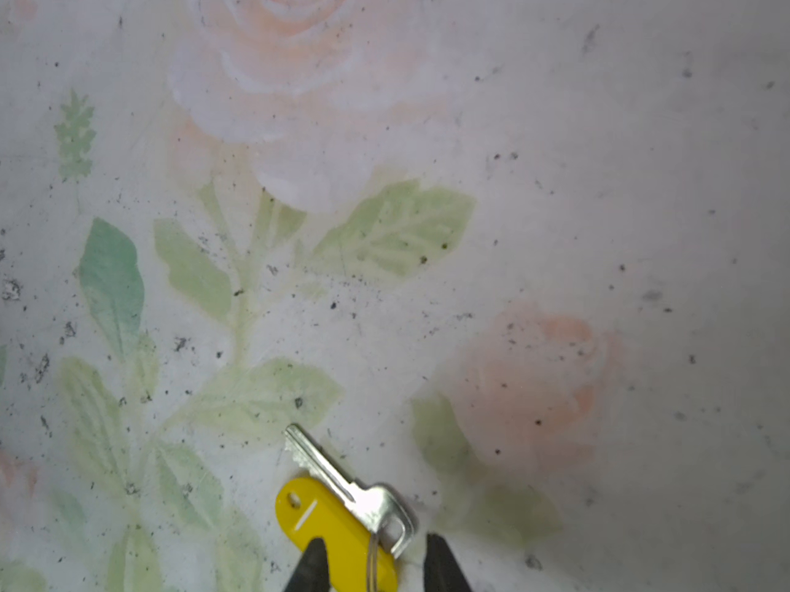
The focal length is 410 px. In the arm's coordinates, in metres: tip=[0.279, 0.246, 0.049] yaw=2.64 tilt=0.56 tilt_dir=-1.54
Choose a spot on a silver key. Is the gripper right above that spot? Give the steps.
Silver key: pixel (372, 503)
Where the gripper would land: (408, 493)
Offset right in the image ≈ -0.011 m
Offset up in the image ≈ -0.004 m
Image right, in the arm's axes = (cos(yaw), sin(yaw)) = (cos(2.64), sin(2.64)) = (-0.877, 0.481)
Image up, in the arm's axes = (-sin(yaw), cos(yaw)) = (-0.481, -0.877)
Move = offset right × image right + offset up × image up = -0.011 × (-0.877, 0.481) + (-0.004) × (-0.481, -0.877) = (0.012, -0.002) m
Goal = tip + move = (0.279, 0.246) + (0.012, -0.002) = (0.291, 0.244) m
Distance to move = √(0.012² + (-0.002)²) = 0.012 m
Lined up (within 0.02 m)? 0.012 < 0.02, so yes
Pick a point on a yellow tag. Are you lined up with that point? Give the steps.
Yellow tag: pixel (311, 511)
Where the gripper would land: (408, 493)
Offset right in the image ≈ -0.032 m
Offset up in the image ≈ -0.007 m
Image right, in the arm's axes = (cos(yaw), sin(yaw)) = (cos(2.64), sin(2.64)) = (-0.877, 0.481)
Image up, in the arm's axes = (-sin(yaw), cos(yaw)) = (-0.481, -0.877)
Move = offset right × image right + offset up × image up = -0.032 × (-0.877, 0.481) + (-0.007) × (-0.481, -0.877) = (0.031, -0.009) m
Goal = tip + move = (0.279, 0.246) + (0.031, -0.009) = (0.310, 0.237) m
Distance to move = √(0.031² + (-0.009)²) = 0.032 m
Lined up (within 0.02 m)? 0.032 ≥ 0.02, so no
